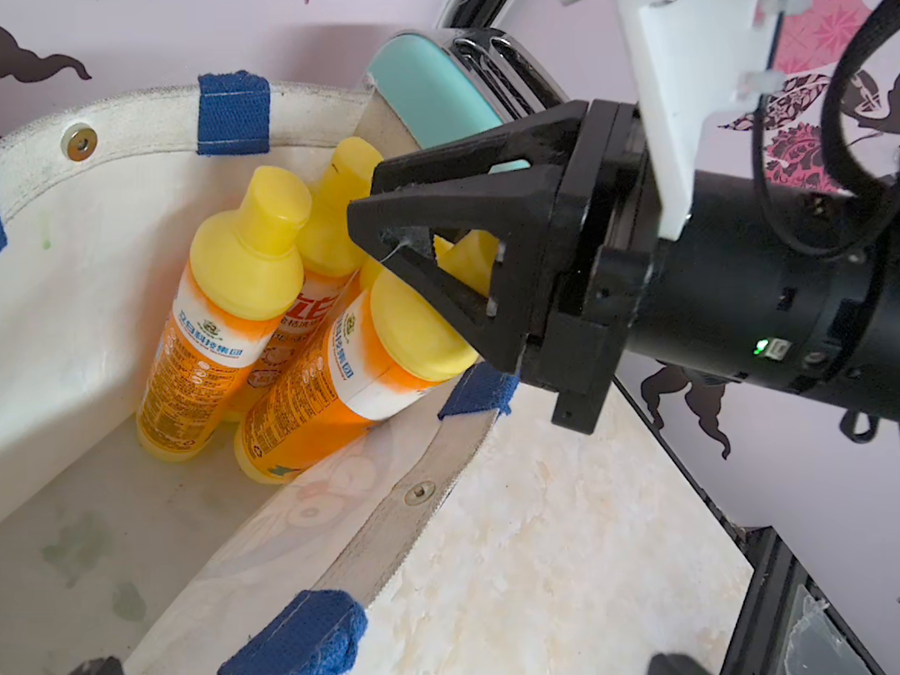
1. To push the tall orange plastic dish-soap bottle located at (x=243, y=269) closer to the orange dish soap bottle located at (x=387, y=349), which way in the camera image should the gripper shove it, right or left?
Right.
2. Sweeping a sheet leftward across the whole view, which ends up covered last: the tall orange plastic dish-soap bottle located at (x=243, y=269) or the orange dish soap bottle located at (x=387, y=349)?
The tall orange plastic dish-soap bottle.
